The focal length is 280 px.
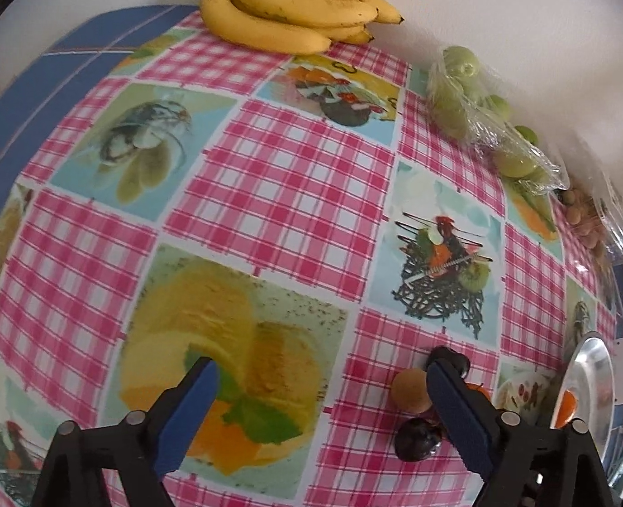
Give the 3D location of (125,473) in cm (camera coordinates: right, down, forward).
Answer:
(-4.7, 5.1, 4.0)

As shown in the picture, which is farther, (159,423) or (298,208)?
(298,208)

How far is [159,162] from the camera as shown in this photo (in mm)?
159

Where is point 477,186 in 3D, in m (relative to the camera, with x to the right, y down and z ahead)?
(0.152, -0.066, 0.220)

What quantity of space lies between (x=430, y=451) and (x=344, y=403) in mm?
60

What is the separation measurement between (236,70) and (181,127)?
0.085 m

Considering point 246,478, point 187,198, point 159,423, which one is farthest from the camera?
point 187,198

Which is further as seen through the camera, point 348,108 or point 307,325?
point 348,108

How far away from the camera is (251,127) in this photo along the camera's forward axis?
18.4cm

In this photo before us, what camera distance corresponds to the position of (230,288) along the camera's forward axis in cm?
14.3

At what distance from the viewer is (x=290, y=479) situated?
11.2cm

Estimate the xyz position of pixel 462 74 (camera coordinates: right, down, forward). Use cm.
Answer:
(15.7, -19.7, 22.0)

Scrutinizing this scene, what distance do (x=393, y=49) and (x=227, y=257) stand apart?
33.8 centimetres

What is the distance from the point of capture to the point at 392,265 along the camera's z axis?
0.562 ft

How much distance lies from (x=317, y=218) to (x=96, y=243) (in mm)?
140

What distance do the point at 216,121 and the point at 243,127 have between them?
21mm

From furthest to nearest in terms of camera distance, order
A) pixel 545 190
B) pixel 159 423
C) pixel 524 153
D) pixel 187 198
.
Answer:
pixel 545 190 → pixel 524 153 → pixel 187 198 → pixel 159 423

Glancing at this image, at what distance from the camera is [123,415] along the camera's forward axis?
104mm

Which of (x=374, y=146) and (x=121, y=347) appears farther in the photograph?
(x=374, y=146)

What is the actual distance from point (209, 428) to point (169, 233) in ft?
0.358

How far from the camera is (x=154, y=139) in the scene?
16.5 centimetres

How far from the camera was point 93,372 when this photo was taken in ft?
0.353

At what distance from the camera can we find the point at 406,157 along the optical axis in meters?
0.208
